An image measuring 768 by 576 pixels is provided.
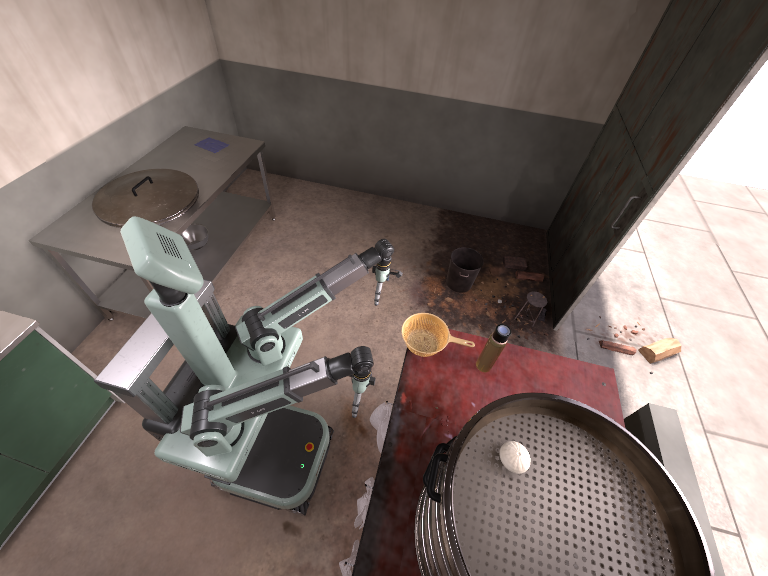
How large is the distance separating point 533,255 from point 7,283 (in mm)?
3828

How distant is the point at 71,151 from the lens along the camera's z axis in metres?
2.17

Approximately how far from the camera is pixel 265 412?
1101mm

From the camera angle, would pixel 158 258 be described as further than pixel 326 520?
No

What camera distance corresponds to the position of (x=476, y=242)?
137.85 inches

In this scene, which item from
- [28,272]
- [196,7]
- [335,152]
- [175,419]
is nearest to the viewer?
[175,419]

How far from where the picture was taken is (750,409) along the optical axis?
2534 mm

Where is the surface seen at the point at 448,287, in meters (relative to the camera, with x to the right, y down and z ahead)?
(0.558, -0.004, 3.097)

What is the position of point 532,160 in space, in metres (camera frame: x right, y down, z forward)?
(1.333, -1.144, 3.213)

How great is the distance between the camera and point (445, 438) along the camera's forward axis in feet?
4.67

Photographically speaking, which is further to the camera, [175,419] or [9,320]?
[9,320]

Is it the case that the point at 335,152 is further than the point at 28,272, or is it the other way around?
the point at 335,152

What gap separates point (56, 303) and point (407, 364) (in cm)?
232.0

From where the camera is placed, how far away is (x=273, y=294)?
2924mm

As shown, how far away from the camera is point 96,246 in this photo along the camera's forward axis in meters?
2.06

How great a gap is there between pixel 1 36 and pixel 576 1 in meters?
3.27

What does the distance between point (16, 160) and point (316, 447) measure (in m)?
2.22

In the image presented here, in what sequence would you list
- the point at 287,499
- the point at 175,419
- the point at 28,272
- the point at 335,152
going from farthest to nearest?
the point at 335,152, the point at 28,272, the point at 287,499, the point at 175,419

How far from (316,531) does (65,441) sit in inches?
56.39

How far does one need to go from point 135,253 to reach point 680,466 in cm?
206.0

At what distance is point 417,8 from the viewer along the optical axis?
2.61m

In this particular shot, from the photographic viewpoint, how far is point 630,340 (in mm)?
2854

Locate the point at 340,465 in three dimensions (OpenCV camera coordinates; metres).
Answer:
(-0.258, 1.054, 2.126)
